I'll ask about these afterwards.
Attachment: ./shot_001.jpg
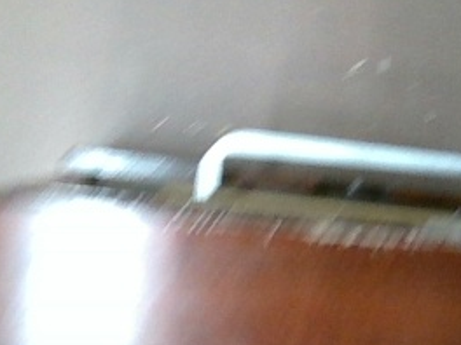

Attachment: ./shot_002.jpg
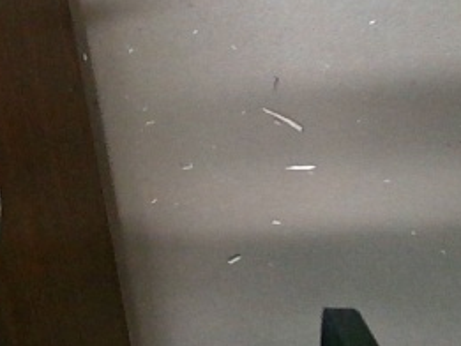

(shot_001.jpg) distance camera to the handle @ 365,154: 0.34 metres.
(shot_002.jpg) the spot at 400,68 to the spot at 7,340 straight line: 0.17 metres.
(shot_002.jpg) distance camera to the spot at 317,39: 0.27 metres.
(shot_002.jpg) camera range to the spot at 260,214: 0.29 metres.
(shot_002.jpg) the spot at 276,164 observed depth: 0.29 metres.
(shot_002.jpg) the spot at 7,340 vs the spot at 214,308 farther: The spot at 214,308.
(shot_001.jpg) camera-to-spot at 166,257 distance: 0.29 metres.
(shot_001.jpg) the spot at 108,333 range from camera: 0.29 metres.
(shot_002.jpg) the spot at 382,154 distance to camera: 0.28 metres.
